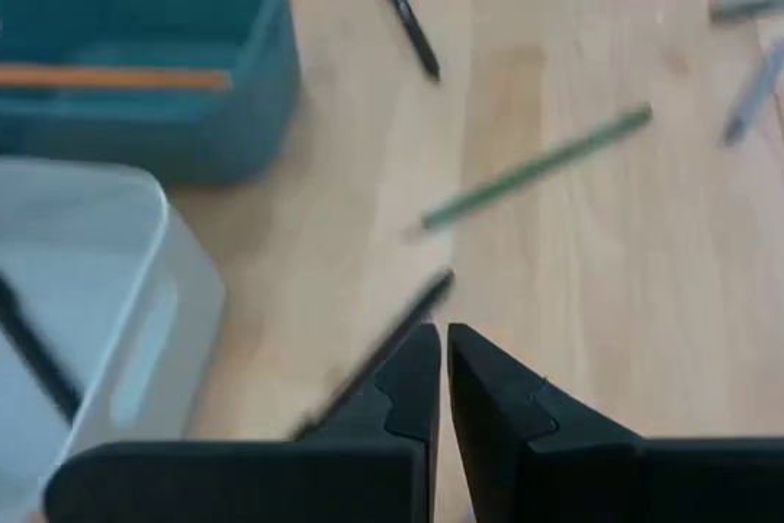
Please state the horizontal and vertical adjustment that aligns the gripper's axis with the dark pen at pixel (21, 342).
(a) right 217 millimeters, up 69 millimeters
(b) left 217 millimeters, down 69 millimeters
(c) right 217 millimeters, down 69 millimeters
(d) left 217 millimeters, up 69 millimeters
(b)
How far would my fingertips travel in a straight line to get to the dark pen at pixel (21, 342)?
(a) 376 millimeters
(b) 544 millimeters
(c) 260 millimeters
(c)
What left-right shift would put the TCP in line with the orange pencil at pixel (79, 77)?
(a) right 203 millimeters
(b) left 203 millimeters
(b)
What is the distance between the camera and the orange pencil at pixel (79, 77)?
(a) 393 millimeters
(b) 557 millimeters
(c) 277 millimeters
(c)
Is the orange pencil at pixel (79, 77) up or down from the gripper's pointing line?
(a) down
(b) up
(b)
